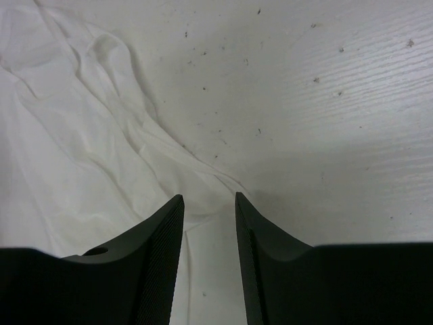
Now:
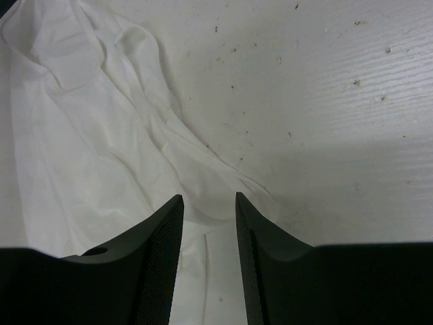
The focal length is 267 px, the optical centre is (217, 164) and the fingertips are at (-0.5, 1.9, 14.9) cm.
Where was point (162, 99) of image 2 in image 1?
[137, 104]
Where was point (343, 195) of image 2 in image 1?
[310, 185]
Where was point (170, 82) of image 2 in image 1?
[144, 86]
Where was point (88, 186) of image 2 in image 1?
[68, 193]
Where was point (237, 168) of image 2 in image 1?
[213, 166]
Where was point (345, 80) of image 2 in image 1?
[306, 78]
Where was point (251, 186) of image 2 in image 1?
[227, 181]
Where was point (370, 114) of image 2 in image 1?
[330, 108]
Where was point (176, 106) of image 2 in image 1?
[152, 109]
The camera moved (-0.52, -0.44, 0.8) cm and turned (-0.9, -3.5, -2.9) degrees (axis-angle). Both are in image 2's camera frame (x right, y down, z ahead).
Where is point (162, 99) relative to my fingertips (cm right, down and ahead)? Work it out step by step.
Match in image 1: (137, 104)
Lens distortion: small
Without the rotation = (137, 104) rotated by (0.9, 3.5, 2.9) degrees = (157, 97)
Shift in x = 157 - 162 = -5 px, too small to triangulate
Depth by eye ≈ 20.4 cm
Right of the camera = (x - centre x) · depth / focal length = (162 - 217) · 20.4 / 267 = -4.2 cm
Down from the camera = (y - centre y) · depth / focal length = (99 - 164) · 20.4 / 267 = -5.0 cm
From the fingertips = (right, down, depth) - fingertips = (-4.2, -5.0, 20.4) - (-0.5, 1.9, 14.9) = (-3.7, -6.9, 5.5) cm
Between the fingers? no
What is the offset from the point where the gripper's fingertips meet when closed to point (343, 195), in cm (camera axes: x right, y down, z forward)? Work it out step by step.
Match in image 1: (310, 185)
Lens distortion: small, but the point shifts too little to triangulate reliably
Depth by eye ≈ 14.7 cm
Right of the camera = (x - centre x) · depth / focal length = (343 - 217) · 14.7 / 267 = 6.9 cm
Down from the camera = (y - centre y) · depth / focal length = (195 - 164) · 14.7 / 267 = 1.7 cm
From the fingertips = (right, down, depth) - fingertips = (6.9, 1.7, 14.7) - (-0.5, 1.9, 14.9) = (7.4, -0.2, -0.2) cm
Between the fingers? no
